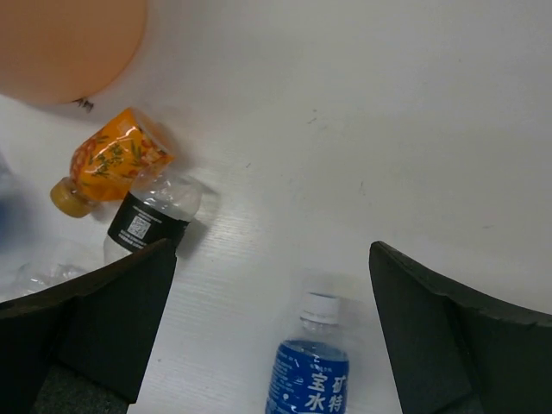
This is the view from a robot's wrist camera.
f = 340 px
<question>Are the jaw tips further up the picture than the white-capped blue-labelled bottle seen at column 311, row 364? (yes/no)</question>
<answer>Yes.</answer>
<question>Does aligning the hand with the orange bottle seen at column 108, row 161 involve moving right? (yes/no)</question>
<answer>No.</answer>
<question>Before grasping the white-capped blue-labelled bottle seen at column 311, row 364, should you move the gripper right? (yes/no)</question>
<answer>Yes.</answer>
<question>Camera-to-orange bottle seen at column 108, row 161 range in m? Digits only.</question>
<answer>0.304</answer>
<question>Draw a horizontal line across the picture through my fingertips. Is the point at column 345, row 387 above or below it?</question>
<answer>Below.</answer>
